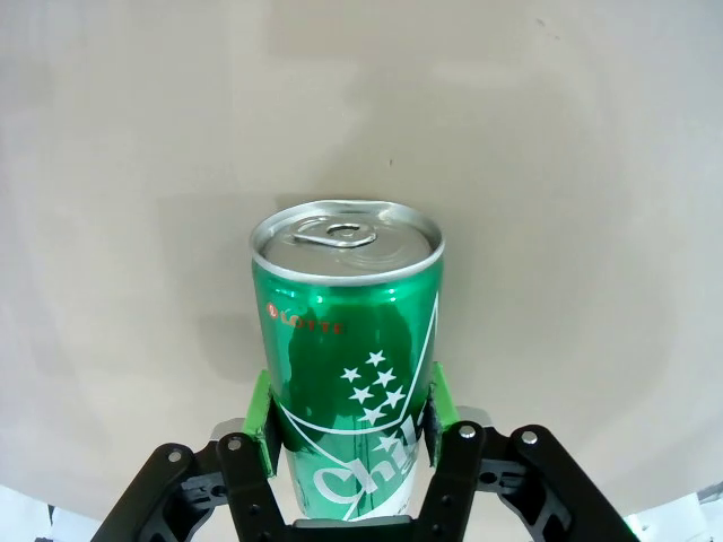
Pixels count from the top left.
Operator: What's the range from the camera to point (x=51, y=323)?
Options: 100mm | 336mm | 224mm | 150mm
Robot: 150mm
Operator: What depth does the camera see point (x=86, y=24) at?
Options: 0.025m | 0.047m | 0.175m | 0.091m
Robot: 0.091m
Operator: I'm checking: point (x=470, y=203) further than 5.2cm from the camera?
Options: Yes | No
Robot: Yes
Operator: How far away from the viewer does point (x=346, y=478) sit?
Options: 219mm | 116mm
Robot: 116mm
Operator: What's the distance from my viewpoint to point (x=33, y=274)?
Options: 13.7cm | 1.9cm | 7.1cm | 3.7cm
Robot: 13.7cm
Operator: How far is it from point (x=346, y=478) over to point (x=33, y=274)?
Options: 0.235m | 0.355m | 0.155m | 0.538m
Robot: 0.155m
